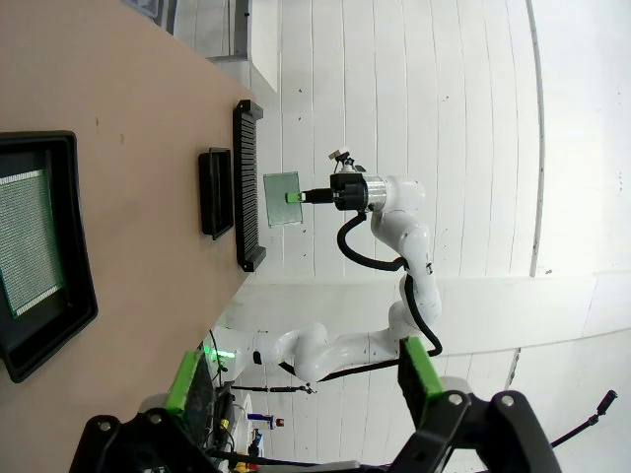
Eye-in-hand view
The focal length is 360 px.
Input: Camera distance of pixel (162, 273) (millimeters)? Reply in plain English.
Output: Along the camera's viewing axis, pixel (162, 273) is 529 millimeters out.
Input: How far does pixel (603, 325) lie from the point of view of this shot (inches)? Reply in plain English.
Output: The z-distance from the camera to pixel (603, 325) is 84 inches.
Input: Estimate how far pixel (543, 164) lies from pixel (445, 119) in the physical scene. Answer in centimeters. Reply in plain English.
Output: The segment joining pixel (445, 119) and pixel (543, 164) has a length of 73 centimeters.
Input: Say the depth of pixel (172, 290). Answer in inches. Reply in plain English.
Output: Relative to the camera, pixel (172, 290) sits at a depth of 22 inches.
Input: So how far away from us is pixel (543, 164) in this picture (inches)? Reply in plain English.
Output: Pixel (543, 164) sits 76 inches from the camera.
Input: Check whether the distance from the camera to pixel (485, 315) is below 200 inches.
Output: yes
